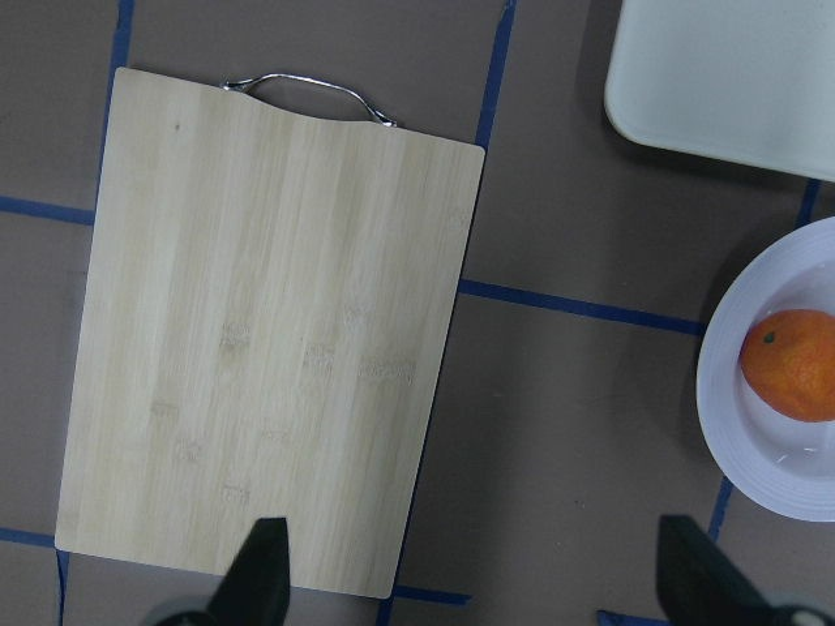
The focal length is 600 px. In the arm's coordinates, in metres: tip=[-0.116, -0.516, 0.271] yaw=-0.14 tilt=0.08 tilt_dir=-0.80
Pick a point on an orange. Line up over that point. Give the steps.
Orange: pixel (787, 355)
Spot straight below the gripper: (416, 340)
Offset right in the image ≈ 0.239 m
Offset up in the image ≈ -0.007 m
Image right, in the arm's axes = (cos(yaw), sin(yaw)) = (cos(-0.14), sin(-0.14)) = (0.990, -0.140)
Image up, in the arm's axes = (-sin(yaw), cos(yaw)) = (0.140, 0.990)
Move = offset right · image right + offset up · image up = 0.239 · (0.990, -0.140) + (-0.007) · (0.140, 0.990) = (0.236, -0.040) m
New position = tip + move = (-0.116, -0.516) + (0.236, -0.040) = (0.120, -0.556) m
Length of the move = √(0.236² + (-0.040)²) = 0.239 m
Lined up before moving (within 0.02 m)? 0.239 ≥ 0.02, so no
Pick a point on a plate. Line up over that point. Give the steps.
Plate: pixel (778, 457)
Spot straight below the gripper: (416, 340)
Offset right in the image ≈ 0.262 m
Offset up in the image ≈ -0.090 m
Image right, in the arm's axes = (cos(yaw), sin(yaw)) = (cos(-0.14), sin(-0.14)) = (0.990, -0.140)
Image up, in the arm's axes = (-sin(yaw), cos(yaw)) = (0.140, 0.990)
Move = offset right · image right + offset up · image up = 0.262 · (0.990, -0.140) + (-0.090) · (0.140, 0.990) = (0.247, -0.126) m
New position = tip + move = (-0.116, -0.516) + (0.247, -0.126) = (0.131, -0.642) m
Length of the move = √(0.247² + (-0.126)²) = 0.277 m
Lined up before moving (within 0.02 m)? 0.277 ≥ 0.02, so no
